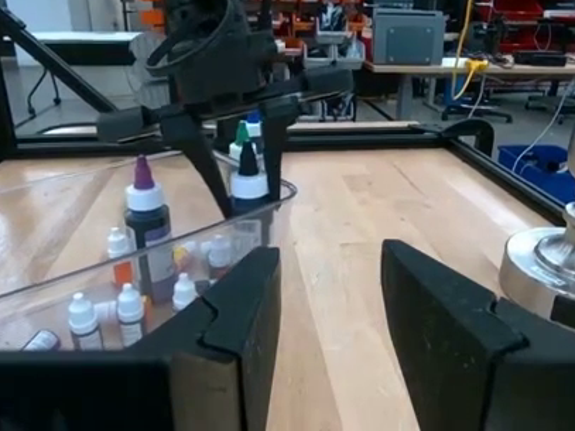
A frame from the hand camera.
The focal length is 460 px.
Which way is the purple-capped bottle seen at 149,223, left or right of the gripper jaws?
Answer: Left
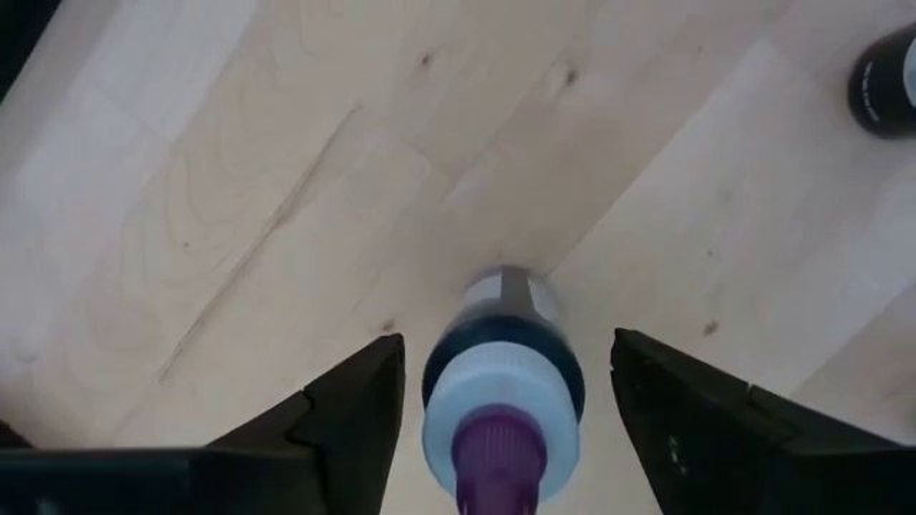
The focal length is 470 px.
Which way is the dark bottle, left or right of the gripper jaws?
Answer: Right
